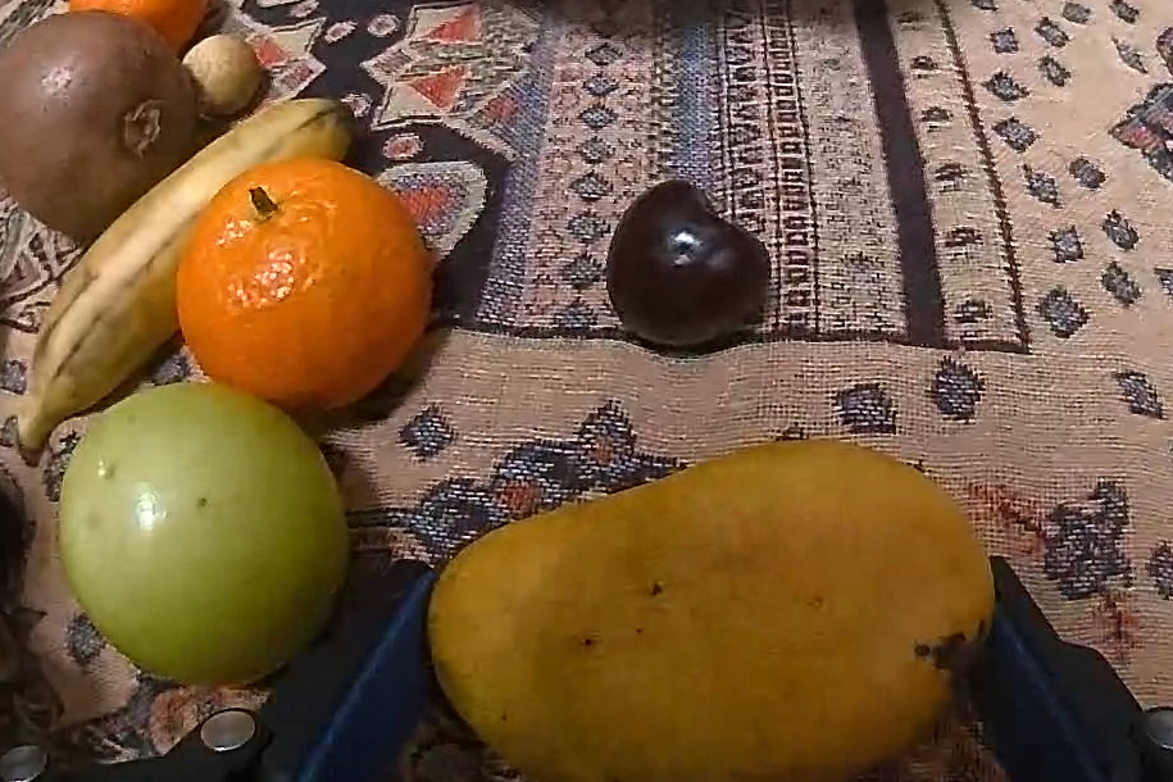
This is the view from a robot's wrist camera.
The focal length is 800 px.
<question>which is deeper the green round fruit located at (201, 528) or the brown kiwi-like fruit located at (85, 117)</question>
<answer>Of the green round fruit located at (201, 528) and the brown kiwi-like fruit located at (85, 117), the more distant from the viewpoint is the brown kiwi-like fruit.</answer>
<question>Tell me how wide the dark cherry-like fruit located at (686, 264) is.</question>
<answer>The real width of the dark cherry-like fruit located at (686, 264) is roughly 2.9 cm.</answer>
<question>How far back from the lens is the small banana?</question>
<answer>Relative to the camera, the small banana sits at a depth of 13.2 cm.</answer>
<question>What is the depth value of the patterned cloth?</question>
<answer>The z-distance from the camera to the patterned cloth is 15.5 cm.</answer>
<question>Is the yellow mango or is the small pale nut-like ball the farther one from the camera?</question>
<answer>Looking at the yellow mango and the small pale nut-like ball, the one further back is the small pale nut-like ball.</answer>
